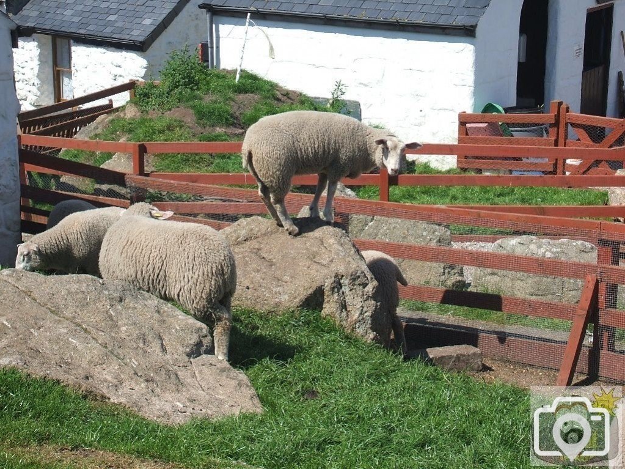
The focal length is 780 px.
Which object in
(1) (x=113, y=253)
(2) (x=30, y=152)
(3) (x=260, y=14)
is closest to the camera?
(1) (x=113, y=253)

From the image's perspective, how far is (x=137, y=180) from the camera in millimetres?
9312

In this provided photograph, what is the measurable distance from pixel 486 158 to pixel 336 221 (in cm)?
739

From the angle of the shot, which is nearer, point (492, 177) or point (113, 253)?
point (113, 253)

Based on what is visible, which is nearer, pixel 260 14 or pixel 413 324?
pixel 413 324

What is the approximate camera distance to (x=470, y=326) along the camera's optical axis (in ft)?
25.6

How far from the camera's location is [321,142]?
23.8 ft

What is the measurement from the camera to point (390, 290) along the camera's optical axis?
289 inches

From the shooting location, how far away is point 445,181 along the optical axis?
10.1 m

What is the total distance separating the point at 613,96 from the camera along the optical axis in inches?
828

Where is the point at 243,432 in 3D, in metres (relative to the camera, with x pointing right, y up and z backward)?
(-0.42, -1.21, -4.76)

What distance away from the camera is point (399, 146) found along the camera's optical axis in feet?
24.6

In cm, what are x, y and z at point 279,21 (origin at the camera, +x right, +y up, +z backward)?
(-74, 475, -1736)

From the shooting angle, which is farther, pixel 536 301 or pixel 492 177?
pixel 492 177

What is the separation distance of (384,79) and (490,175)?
6483 mm

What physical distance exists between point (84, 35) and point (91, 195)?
385 inches

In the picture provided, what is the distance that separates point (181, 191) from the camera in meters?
8.84

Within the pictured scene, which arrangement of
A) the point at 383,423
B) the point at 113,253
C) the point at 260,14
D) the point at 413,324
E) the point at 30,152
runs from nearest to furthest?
the point at 383,423 → the point at 113,253 → the point at 413,324 → the point at 30,152 → the point at 260,14

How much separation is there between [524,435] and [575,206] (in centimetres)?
543

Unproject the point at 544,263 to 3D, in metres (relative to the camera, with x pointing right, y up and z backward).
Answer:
(2.12, -0.26, -7.13)

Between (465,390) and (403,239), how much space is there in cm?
328

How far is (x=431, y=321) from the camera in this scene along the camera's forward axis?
7.93 meters

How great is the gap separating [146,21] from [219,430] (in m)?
15.8
